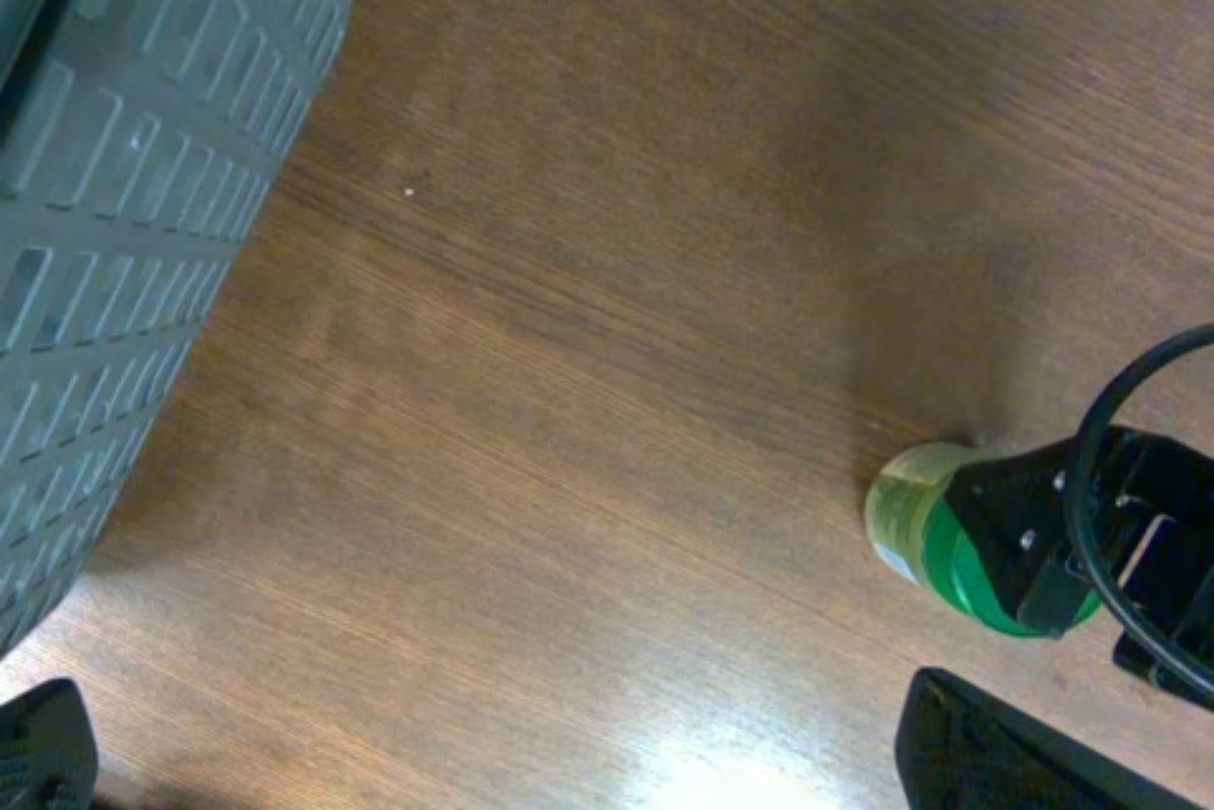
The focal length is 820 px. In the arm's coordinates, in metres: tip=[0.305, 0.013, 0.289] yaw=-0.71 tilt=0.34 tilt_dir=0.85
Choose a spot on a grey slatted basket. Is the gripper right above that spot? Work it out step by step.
Grey slatted basket: at (13, 299)
Where the gripper would land: (501, 431)
Error right in the picture ~ -0.108 m
Error up in the picture ~ 0.052 m
Picture right, in the arm's axes = (cos(yaw), sin(yaw)) = (cos(-0.71), sin(-0.71)) = (0.758, -0.652)
Picture up, in the arm's axes = (-sin(yaw), cos(yaw)) = (0.652, 0.758)
Move = error right * picture right + error up * picture up = -0.108 * (0.758, -0.652) + 0.052 * (0.652, 0.758) = (-0.048, 0.110) m
Goal = tip + move = (0.305, 0.013) + (-0.048, 0.110) = (0.257, 0.123) m
Length of the move = sqrt((-0.048)**2 + 0.110**2) = 0.120 m
Lined up (within 0.02 m)? 0.120 >= 0.02, so no
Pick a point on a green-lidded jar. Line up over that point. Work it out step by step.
Green-lidded jar: at (912, 526)
Where the gripper would land: (501, 431)
Error right in the picture ~ 0.170 m
Error up in the picture ~ -0.031 m
Picture right, in the arm's axes = (cos(yaw), sin(yaw)) = (cos(-0.71), sin(-0.71)) = (0.758, -0.652)
Picture up, in the arm's axes = (-sin(yaw), cos(yaw)) = (0.652, 0.758)
Move = error right * picture right + error up * picture up = 0.170 * (0.758, -0.652) + (-0.031) * (0.652, 0.758) = (0.109, -0.134) m
Goal = tip + move = (0.305, 0.013) + (0.109, -0.134) = (0.414, -0.121) m
Length of the move = sqrt(0.109**2 + (-0.134)**2) = 0.173 m
Lined up before the move (within 0.02 m)? 0.173 >= 0.02, so no
